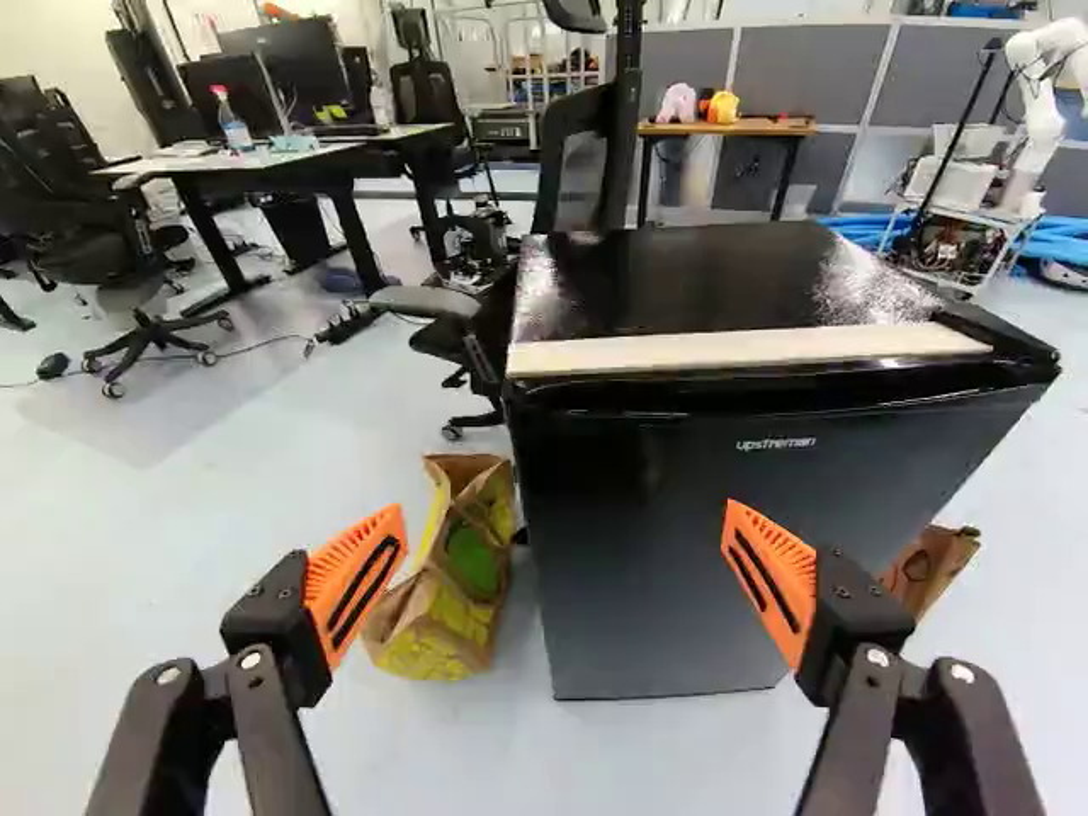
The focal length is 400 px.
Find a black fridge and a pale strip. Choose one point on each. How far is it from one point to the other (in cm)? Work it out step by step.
Black fridge: at (655, 568), depth: about 48.9 cm
Pale strip: at (747, 351), depth: about 34.7 cm
Offset across the image: about 24.1 cm
Depth offset = 48.9 - 34.7 = 14.2 cm
Straight-line distance = sqrt(offset across the image^2 + depth offset^2) = sqrt(24.1^2 + 14.2^2) = 28.0 cm
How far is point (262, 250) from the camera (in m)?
3.296
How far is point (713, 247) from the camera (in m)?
0.533
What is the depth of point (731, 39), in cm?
226.6
